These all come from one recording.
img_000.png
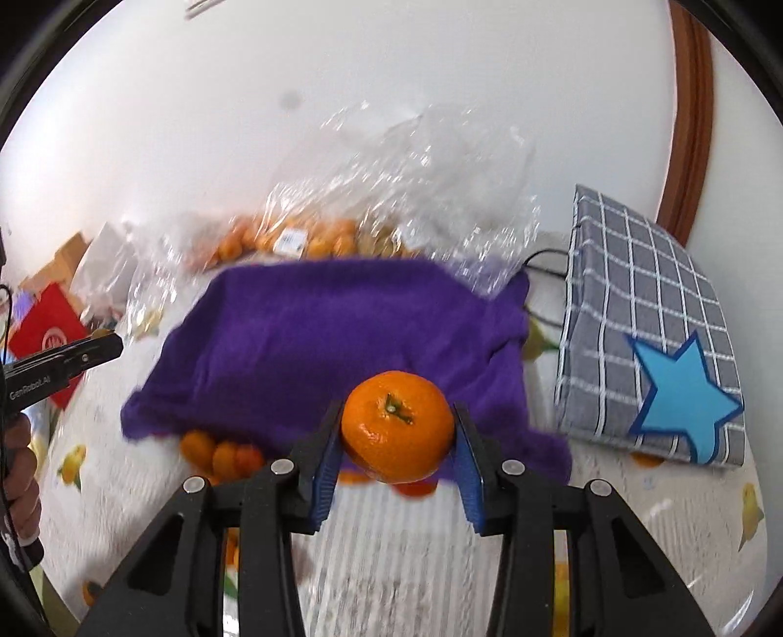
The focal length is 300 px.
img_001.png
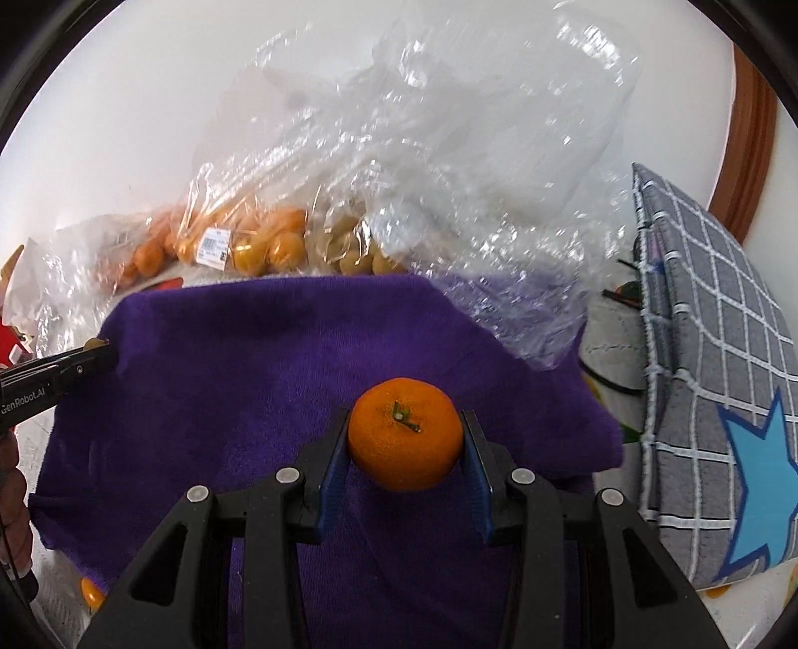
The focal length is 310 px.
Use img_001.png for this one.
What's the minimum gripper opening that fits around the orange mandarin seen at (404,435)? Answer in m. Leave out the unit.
0.040
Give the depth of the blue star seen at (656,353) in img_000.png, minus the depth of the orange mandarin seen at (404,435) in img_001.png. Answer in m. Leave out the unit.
0.115
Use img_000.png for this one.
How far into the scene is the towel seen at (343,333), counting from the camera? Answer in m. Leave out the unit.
0.287
